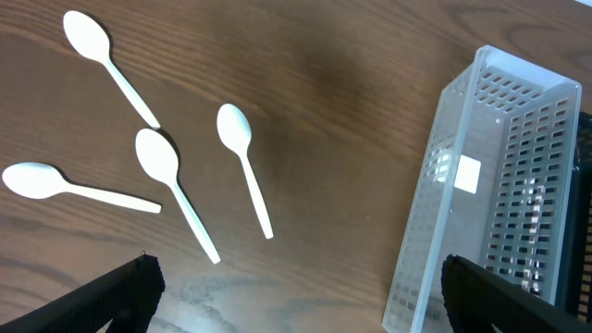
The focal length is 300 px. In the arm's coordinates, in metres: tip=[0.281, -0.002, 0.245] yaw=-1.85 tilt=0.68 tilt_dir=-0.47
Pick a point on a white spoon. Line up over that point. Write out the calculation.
White spoon: pixel (233, 126)
Spot straight below the gripper: (261, 242)
Offset right in the picture: about -0.039 m
Offset up in the picture: about 0.135 m
Picture right, in the arm's axes = (cos(yaw), sin(yaw)) = (cos(-1.85), sin(-1.85)) = (-0.276, -0.961)
Picture up, in the arm's axes = (-sin(yaw), cos(yaw)) = (0.961, -0.276)
Move = offset right * picture right + offset up * picture up = -0.039 * (-0.276, -0.961) + 0.135 * (0.961, -0.276) = (0.140, 0.000) m
New position = tip + move = (0.281, -0.002) + (0.140, 0.000) = (0.421, -0.002) m
Length of the move = sqrt(0.140^2 + 0.000^2) = 0.140 m
Lined up to begin with (within 0.02 m)? 0.140 >= 0.02, so no
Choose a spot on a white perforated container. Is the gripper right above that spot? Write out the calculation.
White perforated container: pixel (487, 213)
Spot straight below the gripper: (261, 242)
Offset right in the picture: about 0.290 m
Offset up in the picture: about 0.038 m
Picture right, in the arm's axes = (cos(yaw), sin(yaw)) = (cos(-1.85), sin(-1.85)) = (-0.276, -0.961)
Picture up, in the arm's axes = (-sin(yaw), cos(yaw)) = (0.961, -0.276)
Move = offset right * picture right + offset up * picture up = 0.290 * (-0.276, -0.961) + 0.038 * (0.961, -0.276) = (-0.044, -0.289) m
New position = tip + move = (0.281, -0.002) + (-0.044, -0.289) = (0.237, -0.291) m
Length of the move = sqrt((-0.044)^2 + (-0.289)^2) = 0.292 m
Lined up (within 0.02 m)? 0.292 >= 0.02, so no
